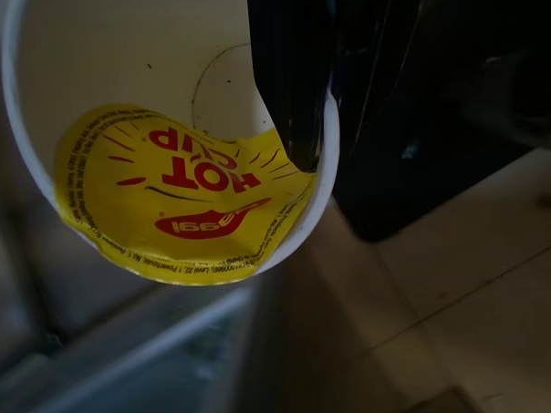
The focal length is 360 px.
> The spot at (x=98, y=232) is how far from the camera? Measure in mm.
84mm or so.
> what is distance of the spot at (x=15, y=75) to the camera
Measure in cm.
I'd say 9.3cm.
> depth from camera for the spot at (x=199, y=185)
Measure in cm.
Maybe 12.2cm.
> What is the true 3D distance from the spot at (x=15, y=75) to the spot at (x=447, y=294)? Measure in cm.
Looks like 74.0cm.
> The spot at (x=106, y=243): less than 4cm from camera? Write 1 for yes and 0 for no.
0
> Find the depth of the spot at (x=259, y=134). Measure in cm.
About 16.0cm.
